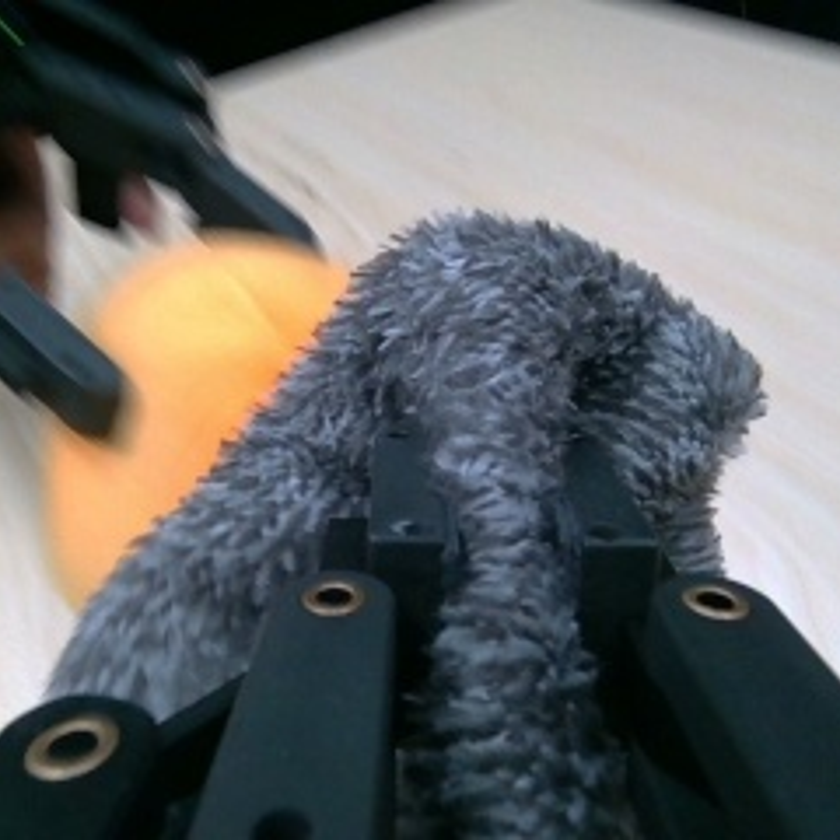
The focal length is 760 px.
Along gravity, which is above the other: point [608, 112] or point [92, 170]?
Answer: Point [92, 170]
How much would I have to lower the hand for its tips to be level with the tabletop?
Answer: Around 4.4 inches
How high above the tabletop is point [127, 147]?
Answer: Around 4.7 inches
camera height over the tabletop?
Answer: Around 7.7 inches
